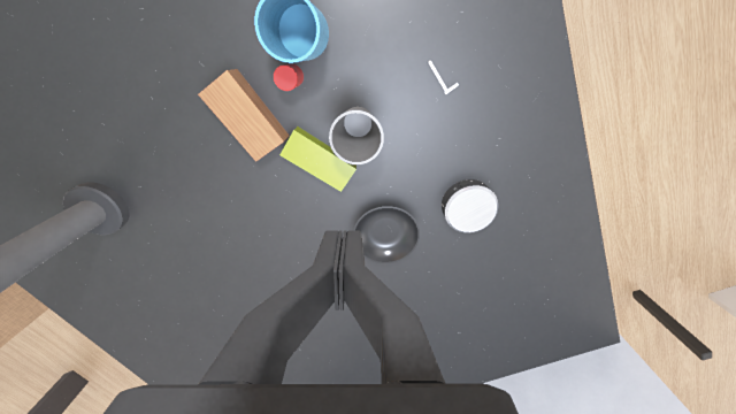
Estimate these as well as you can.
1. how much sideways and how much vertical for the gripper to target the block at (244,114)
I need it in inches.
left by 6.0 in, up by 0.8 in
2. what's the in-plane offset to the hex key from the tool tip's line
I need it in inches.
right by 4.6 in, up by 2.5 in
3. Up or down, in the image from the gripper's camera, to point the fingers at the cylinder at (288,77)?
up
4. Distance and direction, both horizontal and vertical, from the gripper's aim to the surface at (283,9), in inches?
left by 3.5 in, up by 5.7 in
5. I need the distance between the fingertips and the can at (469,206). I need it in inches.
14.8 in
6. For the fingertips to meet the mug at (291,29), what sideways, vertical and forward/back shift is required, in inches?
left by 3.3 in, up by 4.9 in, forward by 13.1 in
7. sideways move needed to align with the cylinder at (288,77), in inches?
left by 3.4 in
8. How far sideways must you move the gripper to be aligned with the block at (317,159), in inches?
left by 2.3 in
